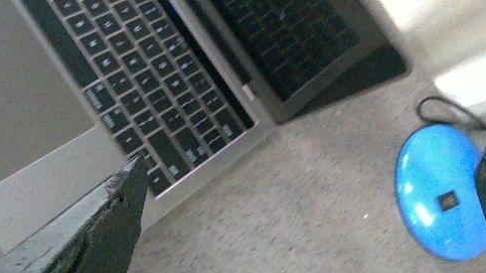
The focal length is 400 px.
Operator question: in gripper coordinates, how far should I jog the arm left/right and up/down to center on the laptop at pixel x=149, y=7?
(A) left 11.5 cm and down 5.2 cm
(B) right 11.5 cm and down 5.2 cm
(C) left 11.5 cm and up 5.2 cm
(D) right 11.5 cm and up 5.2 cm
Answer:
A
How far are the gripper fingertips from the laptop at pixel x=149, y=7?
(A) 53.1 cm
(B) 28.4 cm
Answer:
B
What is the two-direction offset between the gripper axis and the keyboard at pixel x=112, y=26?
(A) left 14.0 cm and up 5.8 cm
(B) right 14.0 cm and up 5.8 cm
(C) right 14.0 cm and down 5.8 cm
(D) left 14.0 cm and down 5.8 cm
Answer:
D
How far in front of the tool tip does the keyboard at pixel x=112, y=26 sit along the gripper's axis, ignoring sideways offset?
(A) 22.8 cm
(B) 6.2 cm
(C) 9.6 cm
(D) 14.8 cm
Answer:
A
